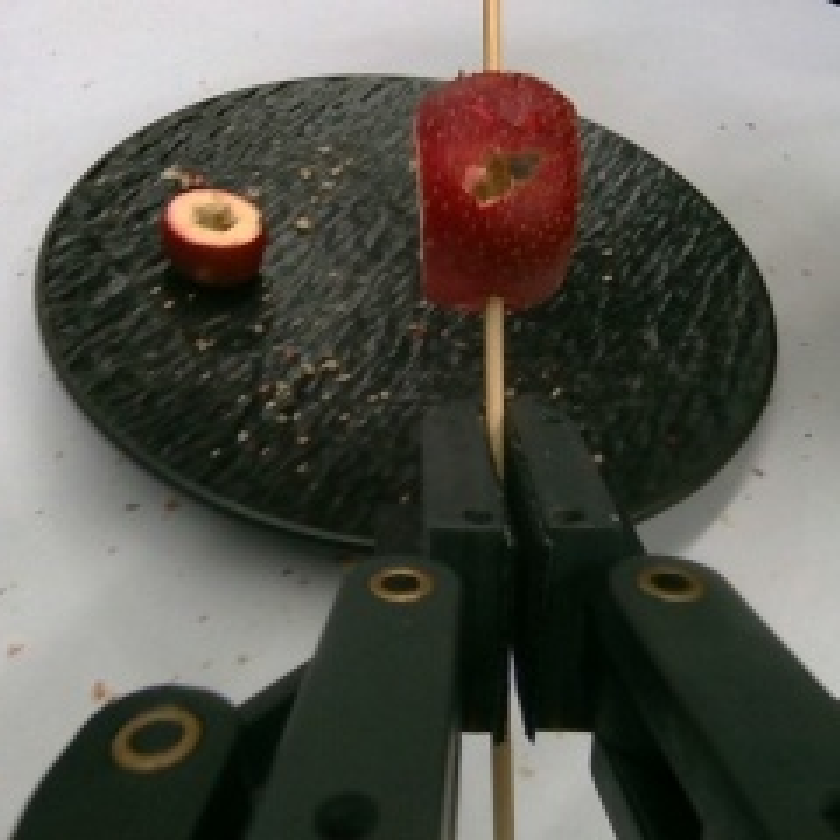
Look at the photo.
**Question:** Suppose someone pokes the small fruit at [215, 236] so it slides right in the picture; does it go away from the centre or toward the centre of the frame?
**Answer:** Toward the centre

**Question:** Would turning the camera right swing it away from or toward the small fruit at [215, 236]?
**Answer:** Away from

